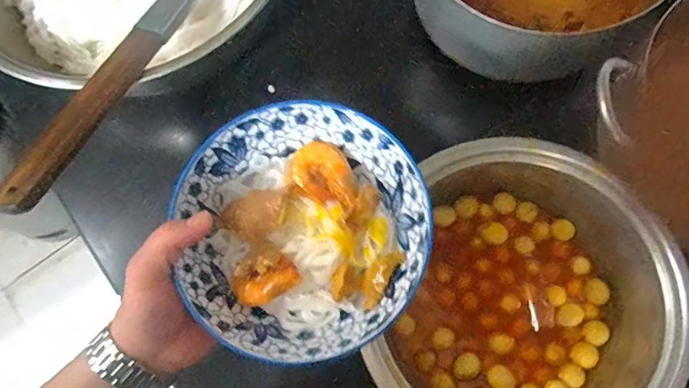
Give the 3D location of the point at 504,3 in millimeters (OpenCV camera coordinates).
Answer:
(186, -221, 555)

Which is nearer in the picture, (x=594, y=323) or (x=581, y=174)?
(x=581, y=174)

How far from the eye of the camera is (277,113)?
1.128 feet

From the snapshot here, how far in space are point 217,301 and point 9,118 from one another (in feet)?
2.788

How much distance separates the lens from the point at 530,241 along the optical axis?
1.648 ft

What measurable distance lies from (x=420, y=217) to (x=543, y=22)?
1.155 feet

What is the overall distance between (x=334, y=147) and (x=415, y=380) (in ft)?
0.847

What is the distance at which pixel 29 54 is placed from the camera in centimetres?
63.6

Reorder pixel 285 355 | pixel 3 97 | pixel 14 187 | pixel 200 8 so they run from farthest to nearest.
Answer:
pixel 3 97 → pixel 200 8 → pixel 14 187 → pixel 285 355

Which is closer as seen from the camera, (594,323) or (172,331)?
(172,331)

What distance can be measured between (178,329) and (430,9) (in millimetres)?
460

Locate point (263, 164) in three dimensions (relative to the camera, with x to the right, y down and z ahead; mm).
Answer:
(-63, -23, 368)

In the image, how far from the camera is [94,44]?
567 millimetres

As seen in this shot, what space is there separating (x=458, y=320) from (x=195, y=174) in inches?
12.09

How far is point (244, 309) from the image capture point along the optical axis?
34.5 centimetres

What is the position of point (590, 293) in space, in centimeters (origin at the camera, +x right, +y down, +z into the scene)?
(24.8, 10.1, 48.1)

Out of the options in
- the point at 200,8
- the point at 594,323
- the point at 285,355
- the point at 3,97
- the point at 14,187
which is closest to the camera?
the point at 285,355

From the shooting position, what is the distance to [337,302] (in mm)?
343

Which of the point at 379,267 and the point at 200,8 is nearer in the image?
the point at 379,267

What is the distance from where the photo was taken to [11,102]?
0.900 m

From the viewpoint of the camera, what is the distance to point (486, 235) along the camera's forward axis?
1.662ft

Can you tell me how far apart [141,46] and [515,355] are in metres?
0.487

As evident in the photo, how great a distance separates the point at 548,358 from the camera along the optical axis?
18.66 inches
